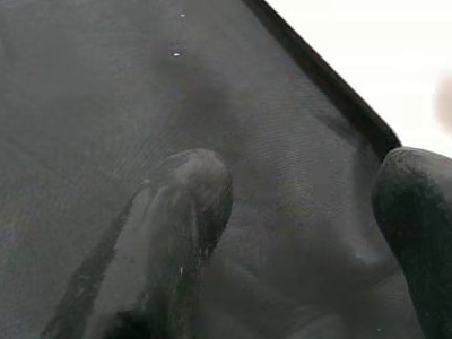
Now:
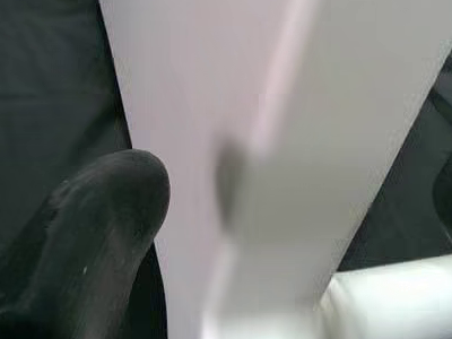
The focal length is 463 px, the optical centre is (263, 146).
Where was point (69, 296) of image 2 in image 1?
on the gripper
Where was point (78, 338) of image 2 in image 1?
on the gripper
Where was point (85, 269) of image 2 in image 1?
on the gripper
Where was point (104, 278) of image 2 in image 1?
on the gripper
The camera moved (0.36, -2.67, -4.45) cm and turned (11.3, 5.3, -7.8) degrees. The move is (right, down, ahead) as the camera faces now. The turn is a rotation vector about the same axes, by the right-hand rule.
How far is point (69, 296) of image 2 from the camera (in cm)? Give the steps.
In image 1: it moves with the camera, so can't triangulate
Estimated depth ≈ 5.9 cm
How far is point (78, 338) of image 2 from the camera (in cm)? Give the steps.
In image 1: it moves with the camera, so can't triangulate
Estimated depth ≈ 6.0 cm
